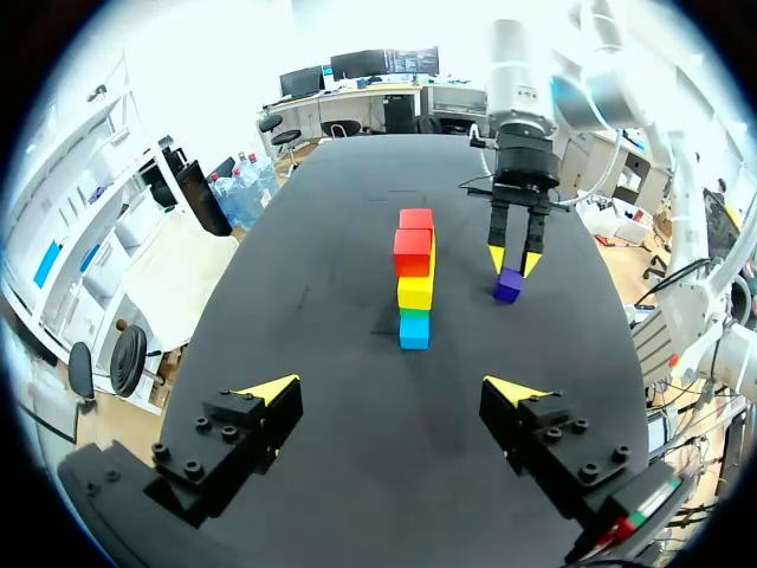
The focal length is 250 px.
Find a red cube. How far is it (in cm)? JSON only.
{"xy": [411, 241], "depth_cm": 20.4}
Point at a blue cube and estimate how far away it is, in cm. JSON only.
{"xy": [414, 328], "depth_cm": 25.4}
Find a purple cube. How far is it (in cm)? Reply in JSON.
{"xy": [511, 281], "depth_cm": 28.2}
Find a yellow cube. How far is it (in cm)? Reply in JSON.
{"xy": [414, 289], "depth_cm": 21.3}
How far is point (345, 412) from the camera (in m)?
0.233
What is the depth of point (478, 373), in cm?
24.8
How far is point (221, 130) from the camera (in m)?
1.664
